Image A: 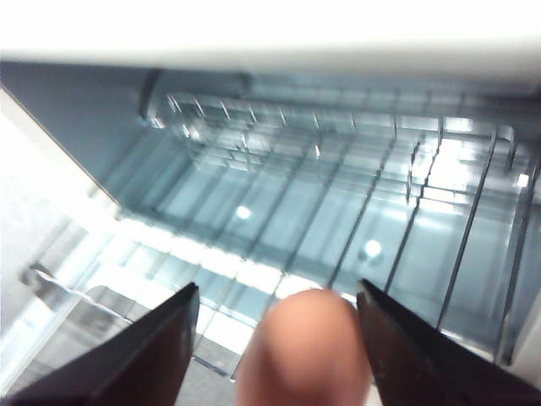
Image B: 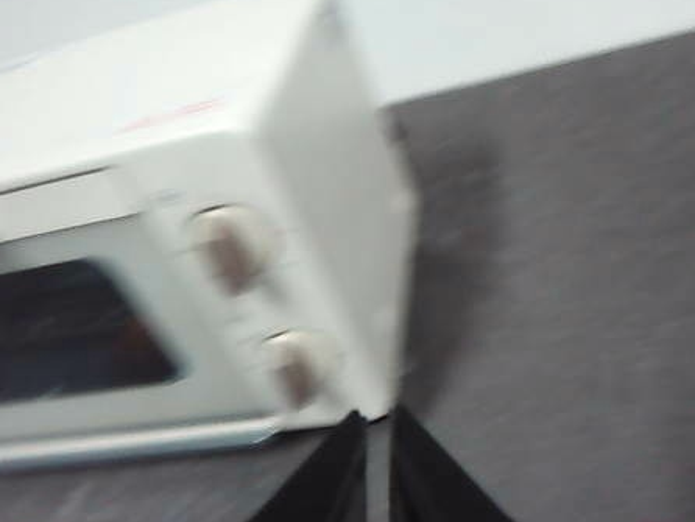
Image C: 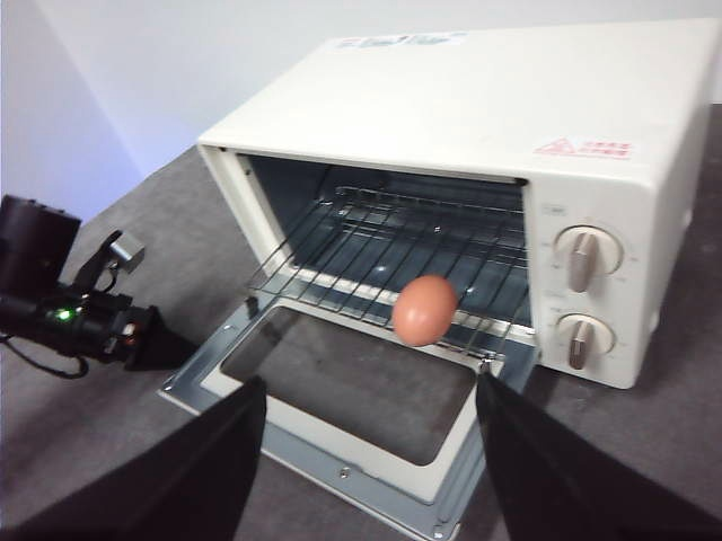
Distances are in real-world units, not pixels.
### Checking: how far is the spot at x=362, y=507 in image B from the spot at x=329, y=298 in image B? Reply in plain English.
Just about 21.3 centimeters.

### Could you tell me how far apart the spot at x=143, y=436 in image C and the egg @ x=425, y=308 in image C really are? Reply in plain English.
It comes to 29.7 centimeters.

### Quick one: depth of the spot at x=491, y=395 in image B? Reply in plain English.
The camera is 39.2 centimeters from the spot at x=491, y=395 in image B.

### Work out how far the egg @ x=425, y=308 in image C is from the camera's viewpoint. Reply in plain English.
The camera is 38.5 centimeters from the egg @ x=425, y=308 in image C.

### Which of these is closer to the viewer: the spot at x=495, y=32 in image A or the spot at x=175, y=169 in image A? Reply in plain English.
The spot at x=495, y=32 in image A.

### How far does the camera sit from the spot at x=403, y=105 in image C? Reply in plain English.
Maybe 38.0 centimeters.

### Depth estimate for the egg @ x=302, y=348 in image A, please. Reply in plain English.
It's roughly 11.1 centimeters from the lens.

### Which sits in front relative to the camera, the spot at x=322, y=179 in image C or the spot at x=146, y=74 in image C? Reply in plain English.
The spot at x=322, y=179 in image C is in front.

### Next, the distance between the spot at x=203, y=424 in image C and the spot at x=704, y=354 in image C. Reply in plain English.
About 41.9 centimeters apart.

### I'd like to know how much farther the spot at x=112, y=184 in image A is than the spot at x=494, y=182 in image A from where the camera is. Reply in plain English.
Roughly 4.5 centimeters.

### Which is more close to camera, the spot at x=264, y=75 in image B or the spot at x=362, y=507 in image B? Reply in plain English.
The spot at x=362, y=507 in image B is closest.

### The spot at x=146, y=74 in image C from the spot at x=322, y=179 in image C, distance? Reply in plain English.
Roughly 58.7 centimeters.

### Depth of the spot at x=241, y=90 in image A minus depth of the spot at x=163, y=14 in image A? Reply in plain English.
The spot at x=241, y=90 in image A is 27.7 centimeters farther back.

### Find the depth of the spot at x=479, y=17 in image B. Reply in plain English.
The spot at x=479, y=17 in image B sits about 69.5 centimeters away.

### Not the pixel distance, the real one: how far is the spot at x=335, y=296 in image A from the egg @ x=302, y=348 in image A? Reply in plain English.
They're about 2.3 centimeters apart.

